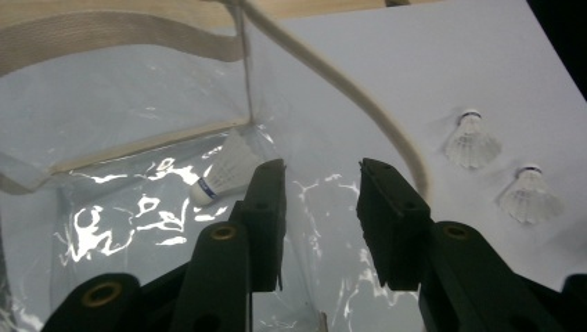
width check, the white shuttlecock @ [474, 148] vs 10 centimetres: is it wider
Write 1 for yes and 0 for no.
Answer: 0
